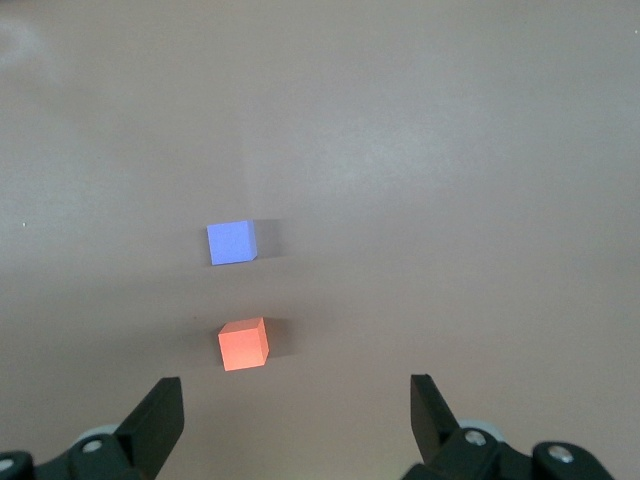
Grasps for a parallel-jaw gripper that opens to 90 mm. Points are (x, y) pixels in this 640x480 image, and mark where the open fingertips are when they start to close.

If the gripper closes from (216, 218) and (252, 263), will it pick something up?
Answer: Yes

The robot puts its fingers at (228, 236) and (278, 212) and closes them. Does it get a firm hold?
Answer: No

